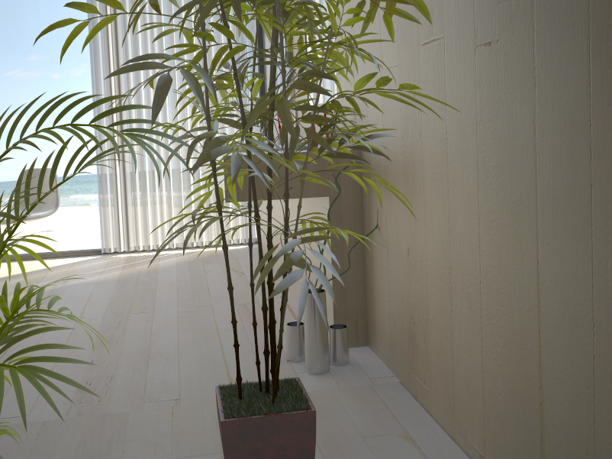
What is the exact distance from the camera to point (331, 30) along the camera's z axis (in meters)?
1.28

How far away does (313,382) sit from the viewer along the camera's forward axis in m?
2.35

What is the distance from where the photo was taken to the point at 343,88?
9.14 feet

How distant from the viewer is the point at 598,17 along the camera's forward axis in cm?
111

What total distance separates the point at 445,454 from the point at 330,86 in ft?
5.75

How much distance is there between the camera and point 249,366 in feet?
8.30

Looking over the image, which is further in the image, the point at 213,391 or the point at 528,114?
the point at 213,391

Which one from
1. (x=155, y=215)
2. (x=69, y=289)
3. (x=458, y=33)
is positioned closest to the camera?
(x=458, y=33)

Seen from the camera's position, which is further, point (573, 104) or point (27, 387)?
point (27, 387)

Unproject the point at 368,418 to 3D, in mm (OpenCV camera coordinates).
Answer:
(183, 556, 2049)

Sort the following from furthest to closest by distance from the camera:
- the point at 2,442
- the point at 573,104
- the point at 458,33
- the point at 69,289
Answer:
the point at 69,289 → the point at 2,442 → the point at 458,33 → the point at 573,104

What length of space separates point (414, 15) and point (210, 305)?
1.96 meters

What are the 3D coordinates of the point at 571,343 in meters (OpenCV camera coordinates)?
(0.49, 0.21, 1.29)

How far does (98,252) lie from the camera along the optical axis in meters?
4.98

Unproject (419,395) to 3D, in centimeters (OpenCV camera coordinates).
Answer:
(35, 51, 215)

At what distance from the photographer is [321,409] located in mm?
2125

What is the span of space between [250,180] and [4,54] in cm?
1429

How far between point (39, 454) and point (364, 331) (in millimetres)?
1268

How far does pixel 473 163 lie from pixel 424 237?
413mm

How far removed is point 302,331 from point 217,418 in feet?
1.83

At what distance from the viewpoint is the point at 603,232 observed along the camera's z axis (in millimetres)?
1158

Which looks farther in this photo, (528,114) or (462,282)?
(462,282)

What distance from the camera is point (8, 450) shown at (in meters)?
1.93
